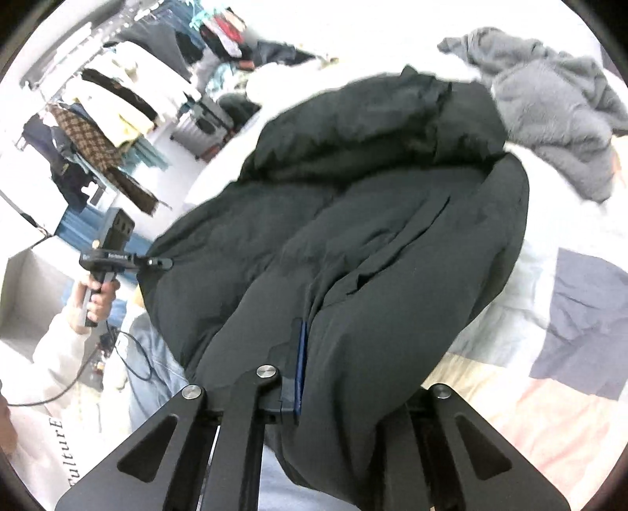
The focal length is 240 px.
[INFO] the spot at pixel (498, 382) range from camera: 16.7 centimetres
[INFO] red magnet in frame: no
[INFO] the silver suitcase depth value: 169.3 centimetres
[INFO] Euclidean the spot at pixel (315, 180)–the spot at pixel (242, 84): 192.4 centimetres
